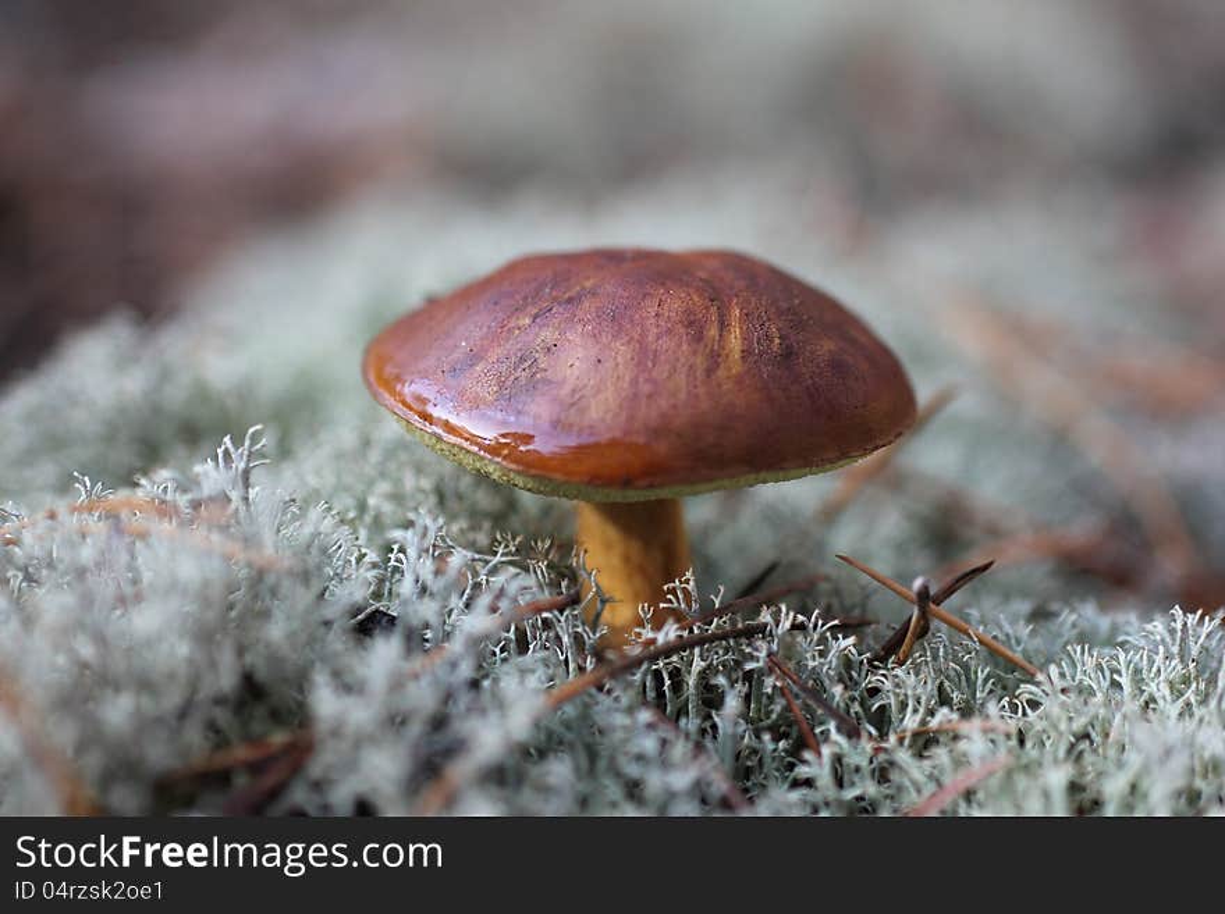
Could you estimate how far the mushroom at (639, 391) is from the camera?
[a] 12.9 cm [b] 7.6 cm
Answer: [a]
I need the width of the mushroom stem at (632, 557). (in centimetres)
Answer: 1.5 cm
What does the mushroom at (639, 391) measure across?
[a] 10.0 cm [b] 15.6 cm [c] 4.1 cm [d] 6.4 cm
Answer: [d]
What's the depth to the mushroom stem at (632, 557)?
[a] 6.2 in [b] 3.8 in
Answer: [a]
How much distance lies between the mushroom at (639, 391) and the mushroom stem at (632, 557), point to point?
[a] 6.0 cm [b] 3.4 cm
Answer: [b]
